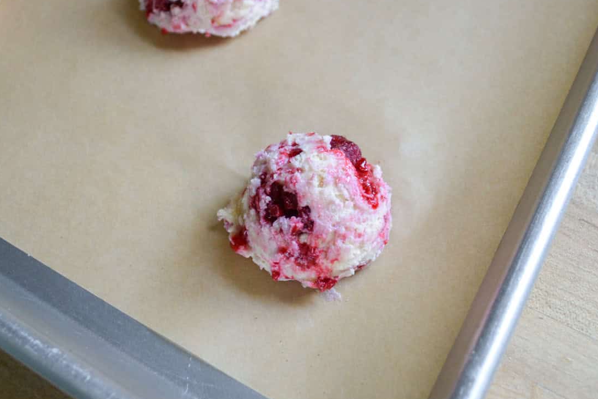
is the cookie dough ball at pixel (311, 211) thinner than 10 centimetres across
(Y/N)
Y
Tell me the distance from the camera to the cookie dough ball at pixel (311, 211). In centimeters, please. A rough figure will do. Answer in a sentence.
From where the picture was taken, the cookie dough ball at pixel (311, 211) is about 35 centimetres away.
